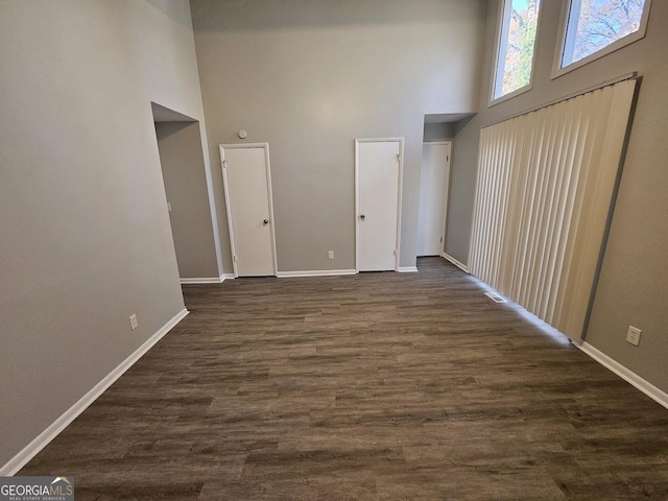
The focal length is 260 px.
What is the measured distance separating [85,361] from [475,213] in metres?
4.46

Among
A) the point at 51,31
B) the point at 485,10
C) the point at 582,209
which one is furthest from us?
the point at 485,10

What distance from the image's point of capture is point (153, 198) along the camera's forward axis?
2.51 m

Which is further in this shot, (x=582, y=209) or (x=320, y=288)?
(x=320, y=288)

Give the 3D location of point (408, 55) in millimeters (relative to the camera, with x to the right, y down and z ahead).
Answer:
(1012, -2638, 3475)

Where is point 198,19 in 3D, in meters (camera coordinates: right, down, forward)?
(-1.75, -3.00, 3.32)

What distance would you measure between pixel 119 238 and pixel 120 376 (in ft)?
3.61

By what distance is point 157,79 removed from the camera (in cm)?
262

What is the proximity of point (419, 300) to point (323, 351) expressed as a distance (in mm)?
1498

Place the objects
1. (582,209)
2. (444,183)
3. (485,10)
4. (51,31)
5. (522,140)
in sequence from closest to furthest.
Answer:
(51,31) → (582,209) → (522,140) → (485,10) → (444,183)

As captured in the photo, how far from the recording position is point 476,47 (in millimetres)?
3459

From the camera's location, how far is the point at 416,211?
4.02 metres

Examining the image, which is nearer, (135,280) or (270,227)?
(135,280)

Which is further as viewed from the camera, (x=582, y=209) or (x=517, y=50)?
(x=517, y=50)

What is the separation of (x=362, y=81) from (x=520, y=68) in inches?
72.6

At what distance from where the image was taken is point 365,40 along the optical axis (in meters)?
3.42

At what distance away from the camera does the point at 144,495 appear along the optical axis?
1.23 m

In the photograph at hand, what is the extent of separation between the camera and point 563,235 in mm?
2295

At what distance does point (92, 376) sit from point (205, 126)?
10.5 ft

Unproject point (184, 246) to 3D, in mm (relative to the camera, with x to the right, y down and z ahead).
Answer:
(-2254, -55, 3857)

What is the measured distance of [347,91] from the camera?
141 inches

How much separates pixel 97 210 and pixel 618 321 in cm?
398

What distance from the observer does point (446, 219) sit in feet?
15.5
